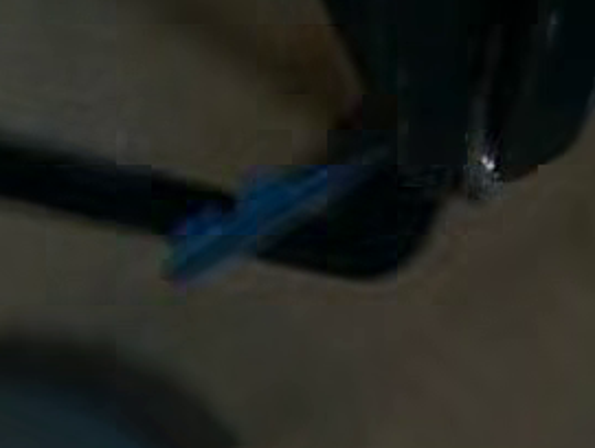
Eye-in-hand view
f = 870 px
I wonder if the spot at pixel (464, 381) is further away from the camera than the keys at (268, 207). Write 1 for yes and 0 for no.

1

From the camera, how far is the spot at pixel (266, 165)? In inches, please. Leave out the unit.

5.7

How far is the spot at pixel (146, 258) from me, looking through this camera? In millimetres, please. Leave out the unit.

157

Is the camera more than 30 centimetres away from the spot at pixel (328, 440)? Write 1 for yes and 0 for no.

0

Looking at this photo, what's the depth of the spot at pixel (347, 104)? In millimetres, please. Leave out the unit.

140

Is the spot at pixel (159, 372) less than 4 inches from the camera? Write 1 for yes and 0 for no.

0

